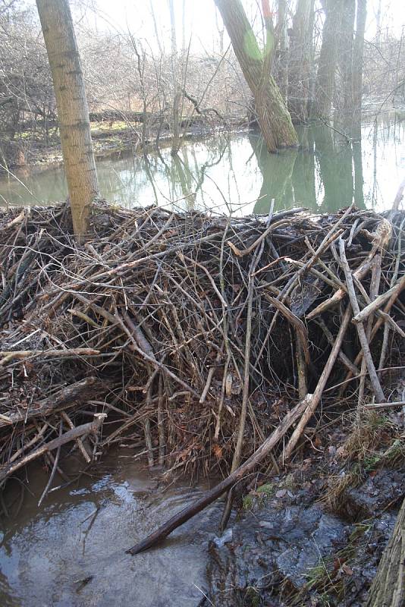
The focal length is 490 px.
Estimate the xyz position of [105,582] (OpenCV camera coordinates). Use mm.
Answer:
(-544, 1556, 2746)

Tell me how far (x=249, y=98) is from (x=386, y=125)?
498 cm

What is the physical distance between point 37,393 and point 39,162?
15804 millimetres

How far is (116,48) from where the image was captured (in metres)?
18.2

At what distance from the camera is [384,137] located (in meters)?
15.7

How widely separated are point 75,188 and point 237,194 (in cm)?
652

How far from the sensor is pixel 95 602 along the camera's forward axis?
104 inches

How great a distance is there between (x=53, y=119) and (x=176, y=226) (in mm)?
13781

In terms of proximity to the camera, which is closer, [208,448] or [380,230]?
[208,448]

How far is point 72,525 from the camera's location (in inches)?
125

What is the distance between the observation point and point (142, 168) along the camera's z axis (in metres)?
16.1

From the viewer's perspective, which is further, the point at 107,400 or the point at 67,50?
the point at 67,50

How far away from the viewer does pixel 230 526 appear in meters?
2.91

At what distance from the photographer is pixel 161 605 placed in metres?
2.58

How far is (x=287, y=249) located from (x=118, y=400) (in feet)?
6.29

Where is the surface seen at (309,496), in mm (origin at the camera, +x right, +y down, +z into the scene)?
(617, 1110, 2828)

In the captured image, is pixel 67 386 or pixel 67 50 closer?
pixel 67 386

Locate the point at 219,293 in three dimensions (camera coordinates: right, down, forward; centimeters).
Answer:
(14, -8, 390)

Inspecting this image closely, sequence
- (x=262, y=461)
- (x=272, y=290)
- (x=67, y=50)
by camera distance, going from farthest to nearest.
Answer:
(x=67, y=50), (x=272, y=290), (x=262, y=461)

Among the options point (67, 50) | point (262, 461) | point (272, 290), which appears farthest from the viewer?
point (67, 50)

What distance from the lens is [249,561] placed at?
260 cm

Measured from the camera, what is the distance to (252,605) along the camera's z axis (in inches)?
93.2

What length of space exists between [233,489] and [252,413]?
0.50 meters
